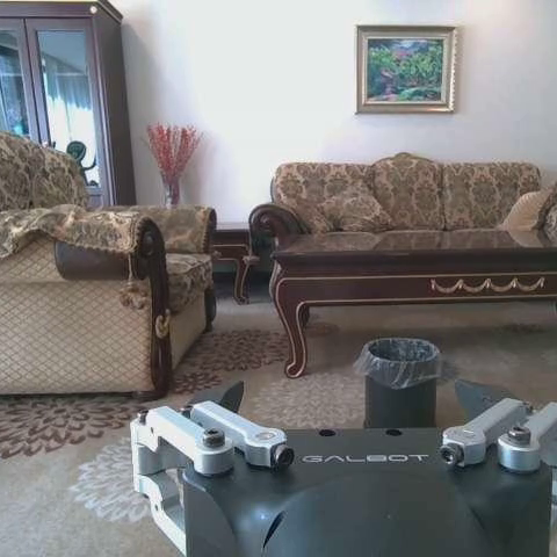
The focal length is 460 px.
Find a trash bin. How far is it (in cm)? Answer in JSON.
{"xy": [400, 368], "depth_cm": 126.6}
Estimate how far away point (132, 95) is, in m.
3.519
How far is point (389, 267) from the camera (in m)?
1.756
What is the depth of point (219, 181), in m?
3.688
